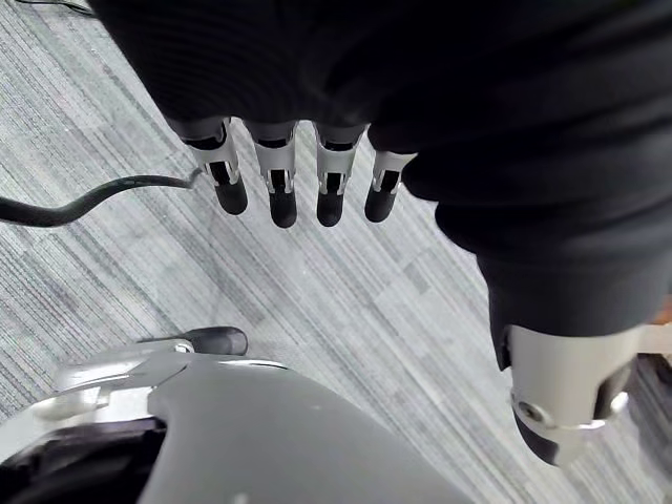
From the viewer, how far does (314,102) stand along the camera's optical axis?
77mm

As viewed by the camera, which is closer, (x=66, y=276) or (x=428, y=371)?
(x=66, y=276)

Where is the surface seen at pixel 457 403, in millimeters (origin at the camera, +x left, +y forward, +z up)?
(-234, 655, -294)

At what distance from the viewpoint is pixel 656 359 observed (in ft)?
2.768

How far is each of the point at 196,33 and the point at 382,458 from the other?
152 millimetres

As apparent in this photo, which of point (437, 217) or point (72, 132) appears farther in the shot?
point (72, 132)

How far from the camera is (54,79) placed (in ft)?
1.618

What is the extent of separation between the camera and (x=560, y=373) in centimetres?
6.8

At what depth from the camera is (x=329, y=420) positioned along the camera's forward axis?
0.140m

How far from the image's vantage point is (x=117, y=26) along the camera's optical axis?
0.205ft

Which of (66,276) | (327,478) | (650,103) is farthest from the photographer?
(66,276)

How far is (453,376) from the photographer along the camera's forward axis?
656 mm

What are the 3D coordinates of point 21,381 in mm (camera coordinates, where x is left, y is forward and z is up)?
(464, 451, -173)

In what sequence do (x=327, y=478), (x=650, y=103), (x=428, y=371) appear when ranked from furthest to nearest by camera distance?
(x=428, y=371), (x=327, y=478), (x=650, y=103)

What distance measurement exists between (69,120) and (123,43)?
1.972ft

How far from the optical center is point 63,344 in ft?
1.542

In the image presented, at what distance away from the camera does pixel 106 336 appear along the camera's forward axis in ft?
1.599

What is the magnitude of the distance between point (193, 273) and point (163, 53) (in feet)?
1.689

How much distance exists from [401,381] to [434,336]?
113 mm

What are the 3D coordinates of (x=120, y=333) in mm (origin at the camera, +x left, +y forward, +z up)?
(347, 493, -111)

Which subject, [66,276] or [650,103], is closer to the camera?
[650,103]

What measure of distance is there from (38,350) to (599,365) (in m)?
0.646

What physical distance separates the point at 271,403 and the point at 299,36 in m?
0.137
